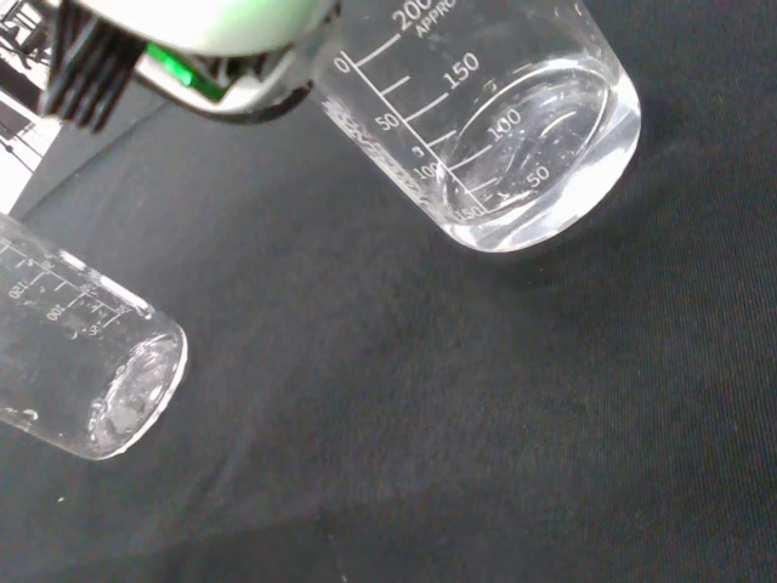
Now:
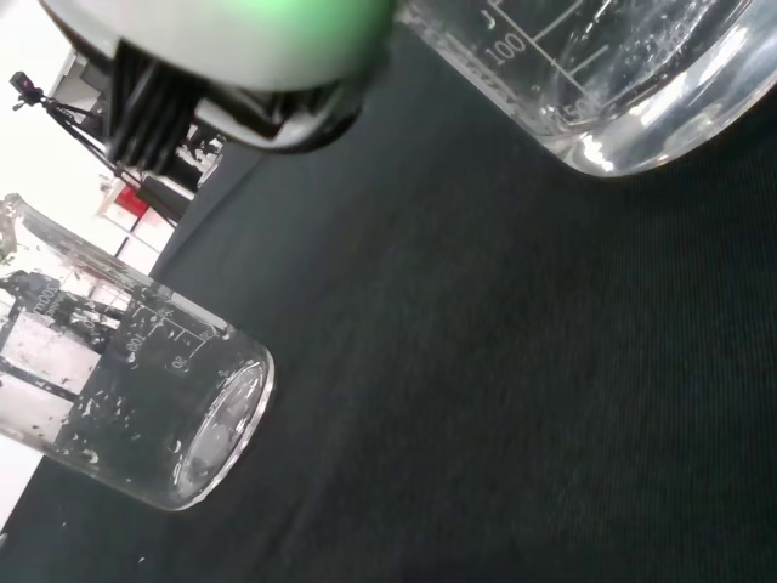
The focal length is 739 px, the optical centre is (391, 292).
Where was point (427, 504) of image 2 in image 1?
[336, 465]
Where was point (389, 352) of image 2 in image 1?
[299, 345]
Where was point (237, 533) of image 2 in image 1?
[165, 480]
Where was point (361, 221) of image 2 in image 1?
[265, 220]
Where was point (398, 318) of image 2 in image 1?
[307, 318]
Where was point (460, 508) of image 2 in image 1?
[361, 469]
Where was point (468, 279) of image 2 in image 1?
[365, 297]
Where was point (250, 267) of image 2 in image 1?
[146, 237]
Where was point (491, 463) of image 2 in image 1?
[383, 439]
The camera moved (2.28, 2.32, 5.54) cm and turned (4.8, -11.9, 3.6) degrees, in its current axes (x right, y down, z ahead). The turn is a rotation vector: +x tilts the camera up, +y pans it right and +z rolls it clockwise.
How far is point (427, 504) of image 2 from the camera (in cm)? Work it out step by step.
In image 1: (336, 465)
Lens distortion: small
Corrected for the turn = (336, 465) rotated by (-4.8, 11.9, -3.6) degrees = (504, 532)
Shift in x = 504 − 427 = 77 px
Pixels from centre = 504 − 391 = 113 px
Depth = (focal length × move right − pixels from centre × move ahead) ÷ shift = (739 × 2.28 − 113 × 5.54) ÷ 77 = (1684.92 − 626.02) ÷ 77 = 1058.9 ÷ 77 = 13.8 cm
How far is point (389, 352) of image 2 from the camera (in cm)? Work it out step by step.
In image 1: (299, 345)
Lens distortion: small
Corrected for the turn = (299, 345) rotated by (-4.8, 11.9, -3.6) degrees = (458, 408)
Shift in x = 458 − 389 = 69 px
Pixels from centre = 458 − 391 = 67 px
Depth = (focal length × move right − pixels from centre × move ahead) ÷ shift = (739 × 2.28 − 67 × 5.54) ÷ 69 = (1684.92 − 371.18) ÷ 69 = 1313.74 ÷ 69 = 19.0 cm
